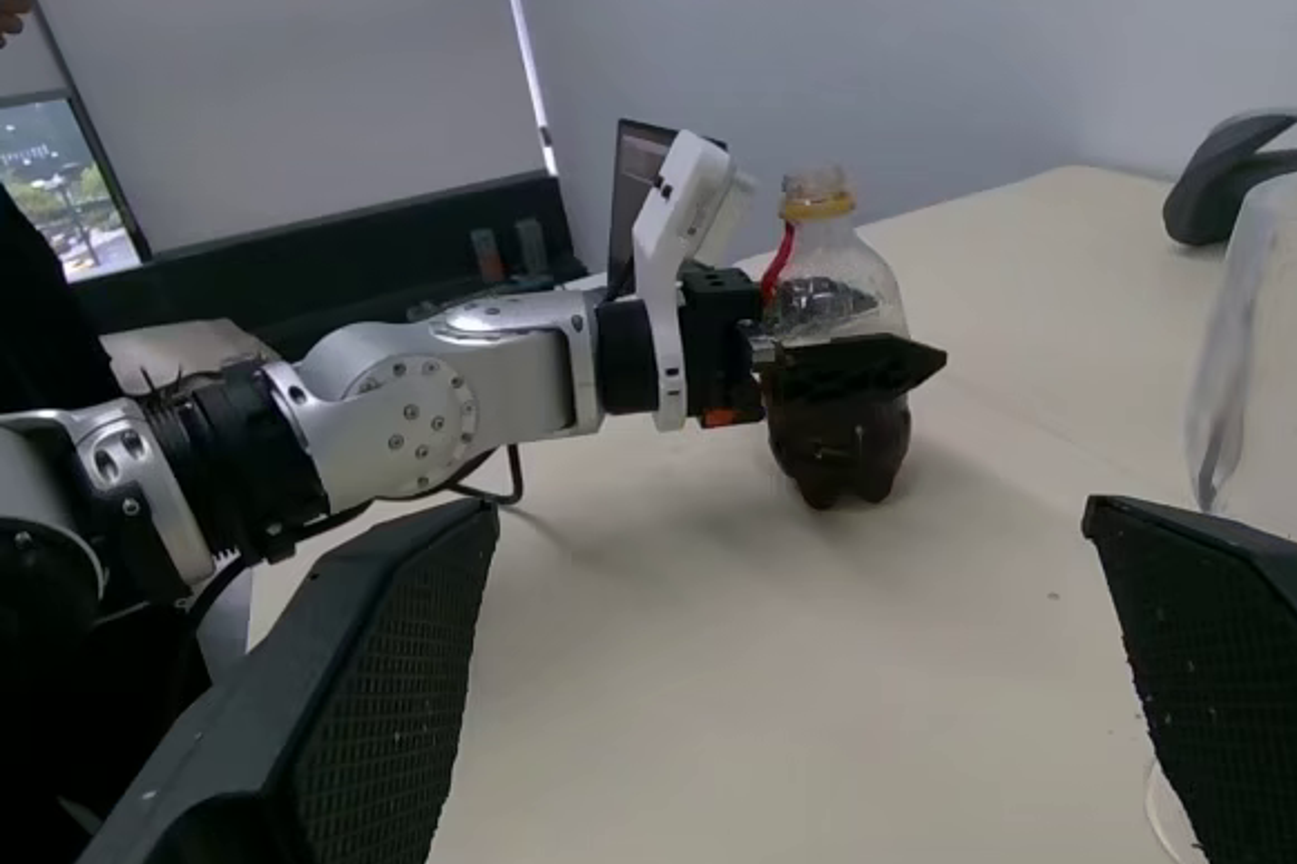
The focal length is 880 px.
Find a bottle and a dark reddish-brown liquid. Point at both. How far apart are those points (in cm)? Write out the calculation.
Bottle: pixel (831, 286), depth ≈ 38.0 cm
Dark reddish-brown liquid: pixel (844, 447), depth ≈ 39.6 cm
Gap in the image plane ≈ 7.0 cm
Depth gap = 39.6 - 38.0 = 1.6 cm
Total distance = √(gap in the image plane² + depth gap²) = √(7.0² + 1.6²) = 7.2 cm
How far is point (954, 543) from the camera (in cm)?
38.0
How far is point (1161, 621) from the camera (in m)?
0.088
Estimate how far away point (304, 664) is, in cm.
6.4
